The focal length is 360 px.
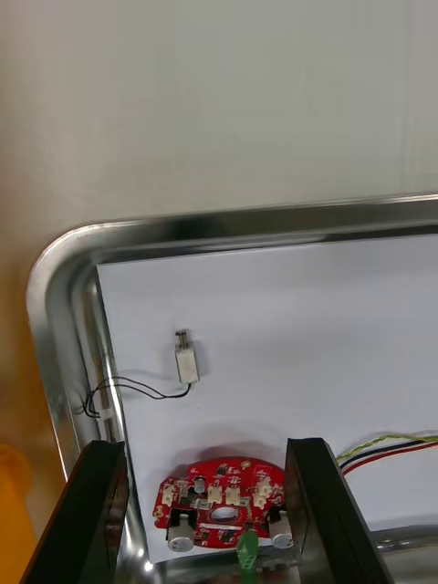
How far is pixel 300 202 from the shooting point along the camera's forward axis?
0.618 feet

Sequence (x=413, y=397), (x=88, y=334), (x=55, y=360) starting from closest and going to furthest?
(x=55, y=360) < (x=88, y=334) < (x=413, y=397)

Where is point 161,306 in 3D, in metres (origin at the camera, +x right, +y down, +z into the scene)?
(-0.027, 0.012, 0.194)

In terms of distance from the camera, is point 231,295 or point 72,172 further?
point 231,295

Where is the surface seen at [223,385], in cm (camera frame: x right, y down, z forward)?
(0.8, 6.0, 21.0)

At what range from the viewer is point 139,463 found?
22.0 cm

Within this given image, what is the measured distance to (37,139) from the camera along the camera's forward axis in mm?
171

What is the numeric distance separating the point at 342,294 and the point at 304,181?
0.217 ft

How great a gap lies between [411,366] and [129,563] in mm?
220

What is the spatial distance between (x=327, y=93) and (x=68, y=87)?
124 mm

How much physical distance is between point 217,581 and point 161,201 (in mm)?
250

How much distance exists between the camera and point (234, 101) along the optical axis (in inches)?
6.82

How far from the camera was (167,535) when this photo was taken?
0.716ft

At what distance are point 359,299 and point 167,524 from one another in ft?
0.599

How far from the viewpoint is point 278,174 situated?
7.24 inches

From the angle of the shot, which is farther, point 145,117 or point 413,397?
point 413,397

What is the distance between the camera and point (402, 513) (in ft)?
0.816

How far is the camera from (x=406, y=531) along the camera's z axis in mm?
251

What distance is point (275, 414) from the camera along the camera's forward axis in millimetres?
218

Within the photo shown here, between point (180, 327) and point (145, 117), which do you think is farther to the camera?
point (180, 327)

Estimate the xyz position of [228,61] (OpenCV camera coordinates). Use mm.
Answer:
(9, -105, 168)

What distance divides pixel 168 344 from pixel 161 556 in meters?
0.157

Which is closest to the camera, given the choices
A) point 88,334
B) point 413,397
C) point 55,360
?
point 55,360
